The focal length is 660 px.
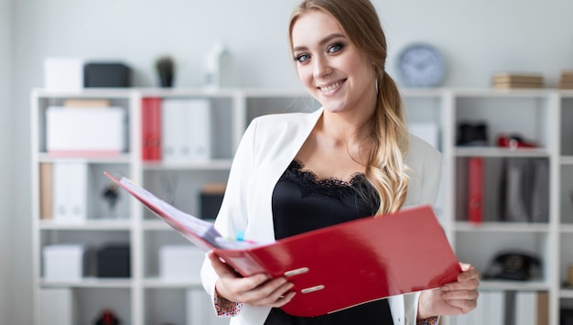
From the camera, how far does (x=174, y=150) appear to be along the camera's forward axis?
4.00 metres

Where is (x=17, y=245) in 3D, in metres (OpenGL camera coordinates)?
(-1.78, -0.55, -4.34)

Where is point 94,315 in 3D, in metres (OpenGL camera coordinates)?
(-1.28, -1.02, -4.38)

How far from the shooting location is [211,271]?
1417 millimetres

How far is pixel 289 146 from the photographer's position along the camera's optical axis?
61.4 inches

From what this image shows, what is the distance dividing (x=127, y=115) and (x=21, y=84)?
2.42 feet

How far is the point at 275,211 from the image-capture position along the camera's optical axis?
1475 millimetres

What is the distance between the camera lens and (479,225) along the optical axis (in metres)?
3.96

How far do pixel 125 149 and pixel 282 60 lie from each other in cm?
117

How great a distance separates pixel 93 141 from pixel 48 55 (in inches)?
29.7

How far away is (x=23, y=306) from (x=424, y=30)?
3187 mm

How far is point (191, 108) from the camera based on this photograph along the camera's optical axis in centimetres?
398

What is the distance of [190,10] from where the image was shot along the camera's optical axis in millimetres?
4297

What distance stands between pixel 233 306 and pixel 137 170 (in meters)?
2.70

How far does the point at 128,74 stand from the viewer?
4176mm

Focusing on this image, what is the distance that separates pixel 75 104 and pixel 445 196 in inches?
92.4

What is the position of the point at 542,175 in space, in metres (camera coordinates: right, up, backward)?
(1.54, -0.08, -3.94)

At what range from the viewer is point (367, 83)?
4.91ft

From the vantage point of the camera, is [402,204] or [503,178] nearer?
[402,204]

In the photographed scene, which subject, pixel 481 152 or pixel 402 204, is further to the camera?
pixel 481 152

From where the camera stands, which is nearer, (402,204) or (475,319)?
(402,204)
